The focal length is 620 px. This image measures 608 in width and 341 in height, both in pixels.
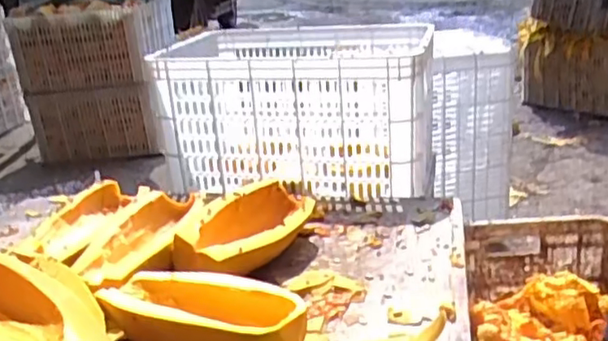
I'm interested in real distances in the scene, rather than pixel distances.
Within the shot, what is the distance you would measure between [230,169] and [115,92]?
1.41m

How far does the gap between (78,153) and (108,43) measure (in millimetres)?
458

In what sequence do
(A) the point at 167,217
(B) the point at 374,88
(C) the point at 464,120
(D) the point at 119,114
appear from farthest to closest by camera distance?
(D) the point at 119,114, (C) the point at 464,120, (B) the point at 374,88, (A) the point at 167,217

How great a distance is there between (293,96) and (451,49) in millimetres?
475

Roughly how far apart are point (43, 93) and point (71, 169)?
321mm

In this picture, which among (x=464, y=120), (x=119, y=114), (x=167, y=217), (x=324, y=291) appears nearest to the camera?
(x=324, y=291)

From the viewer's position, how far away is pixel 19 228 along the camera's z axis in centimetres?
102.3

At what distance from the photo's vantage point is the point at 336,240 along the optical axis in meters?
0.89

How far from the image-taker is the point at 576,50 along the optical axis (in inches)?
100.80

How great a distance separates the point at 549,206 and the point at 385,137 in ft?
3.15

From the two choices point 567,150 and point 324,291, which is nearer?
point 324,291

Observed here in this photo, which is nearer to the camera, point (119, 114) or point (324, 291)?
point (324, 291)

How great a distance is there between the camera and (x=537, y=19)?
2613mm

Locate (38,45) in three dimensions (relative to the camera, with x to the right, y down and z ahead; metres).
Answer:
(-1.007, -0.476, 2.364)

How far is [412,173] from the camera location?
3.657ft

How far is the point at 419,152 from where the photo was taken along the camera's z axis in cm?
113.1

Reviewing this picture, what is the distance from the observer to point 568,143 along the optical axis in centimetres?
232.8

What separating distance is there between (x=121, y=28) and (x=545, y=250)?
180.0 centimetres

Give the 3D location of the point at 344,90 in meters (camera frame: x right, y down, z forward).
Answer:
(0.070, -0.139, 1.084)

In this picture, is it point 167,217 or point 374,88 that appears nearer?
point 167,217

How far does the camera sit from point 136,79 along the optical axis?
246.5 centimetres

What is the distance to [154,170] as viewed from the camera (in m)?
2.29

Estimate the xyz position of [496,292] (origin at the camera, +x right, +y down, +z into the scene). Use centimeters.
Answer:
(35.8, 22.8, 116.1)
